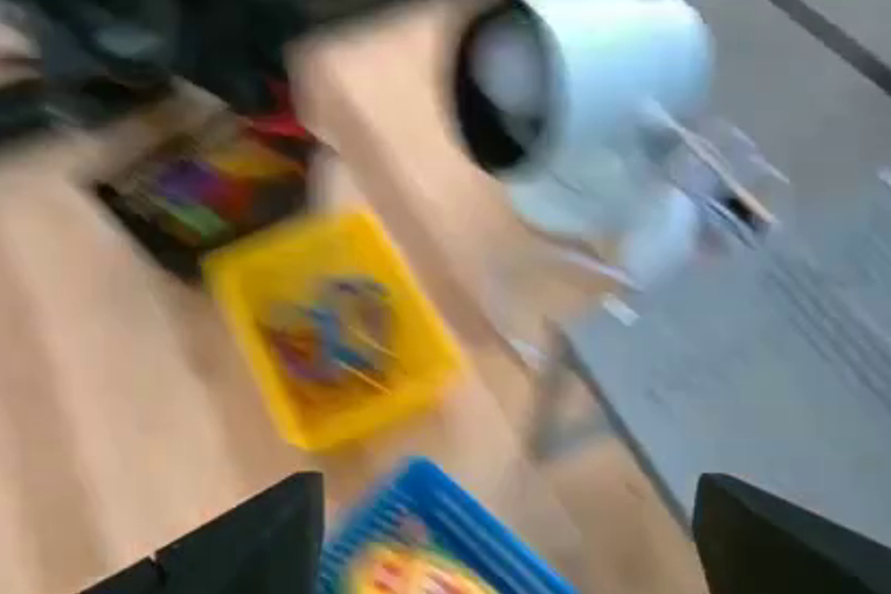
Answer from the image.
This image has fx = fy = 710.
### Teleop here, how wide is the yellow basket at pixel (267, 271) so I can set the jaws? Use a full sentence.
From the image, the width of the yellow basket at pixel (267, 271) is estimated at 117mm.

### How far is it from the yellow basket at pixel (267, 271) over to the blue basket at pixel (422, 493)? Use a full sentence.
The actual distance between the yellow basket at pixel (267, 271) and the blue basket at pixel (422, 493) is close to 197mm.

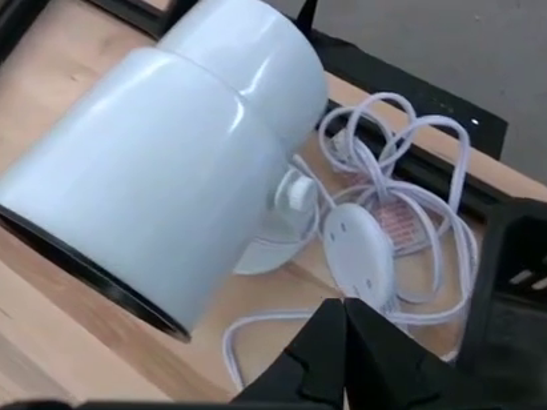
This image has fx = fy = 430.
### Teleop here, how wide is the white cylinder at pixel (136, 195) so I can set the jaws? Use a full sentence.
From the image, the width of the white cylinder at pixel (136, 195) is estimated at 92mm.

